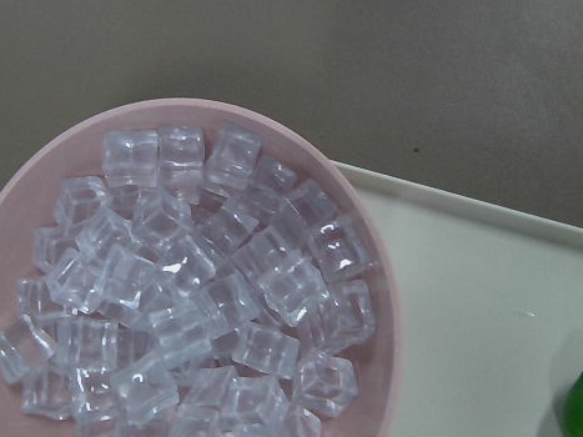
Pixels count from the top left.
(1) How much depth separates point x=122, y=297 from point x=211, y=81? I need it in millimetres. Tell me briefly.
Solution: It's 83 mm deeper.
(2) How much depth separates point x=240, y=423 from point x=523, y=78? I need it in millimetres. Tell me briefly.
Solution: It's 51 mm deeper.
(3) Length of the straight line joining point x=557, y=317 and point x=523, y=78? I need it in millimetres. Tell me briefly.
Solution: Best guess: 131 mm.
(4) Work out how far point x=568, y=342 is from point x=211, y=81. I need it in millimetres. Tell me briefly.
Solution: Straight line: 248 mm.
